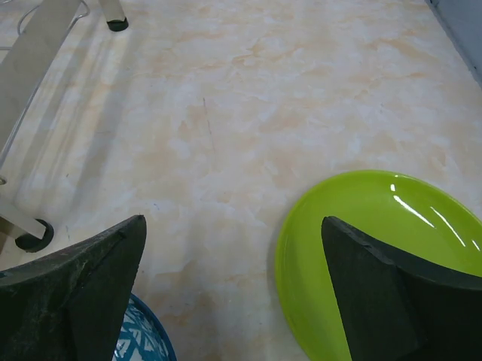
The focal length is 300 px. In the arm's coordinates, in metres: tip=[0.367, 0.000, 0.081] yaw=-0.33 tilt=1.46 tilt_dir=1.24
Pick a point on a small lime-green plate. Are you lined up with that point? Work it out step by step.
Small lime-green plate: at (397, 208)
Spot straight below the gripper: (235, 264)
Offset right in the image: about 0.119 m
Offset up in the image: about 0.036 m
Image right, in the arm's axes = (cos(yaw), sin(yaw)) = (cos(-0.33), sin(-0.33)) = (0.946, -0.324)
Image up, in the arm's axes = (-sin(yaw), cos(yaw)) = (0.324, 0.946)
Move = offset right * image right + offset up * image up = 0.119 * (0.946, -0.324) + 0.036 * (0.324, 0.946) = (0.124, -0.005) m
Target = tip + move = (0.367, 0.000) + (0.124, -0.005) = (0.491, -0.005) m
Distance to move = sqrt(0.124^2 + (-0.005)^2) = 0.124 m
Lined up (within 0.02 m)? 0.124 >= 0.02, so no
